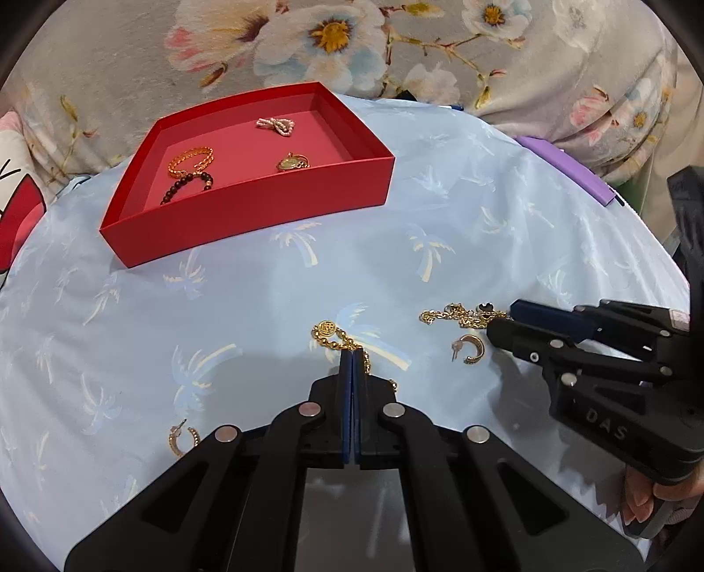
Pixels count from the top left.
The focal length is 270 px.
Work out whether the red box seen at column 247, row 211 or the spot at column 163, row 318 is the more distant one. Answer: red box seen at column 247, row 211
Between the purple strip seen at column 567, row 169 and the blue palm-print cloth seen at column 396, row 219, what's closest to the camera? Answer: blue palm-print cloth
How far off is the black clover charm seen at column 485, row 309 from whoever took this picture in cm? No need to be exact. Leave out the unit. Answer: 16
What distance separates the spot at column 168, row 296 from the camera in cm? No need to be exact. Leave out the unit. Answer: 16
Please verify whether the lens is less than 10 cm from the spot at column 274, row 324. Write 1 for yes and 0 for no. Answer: 0
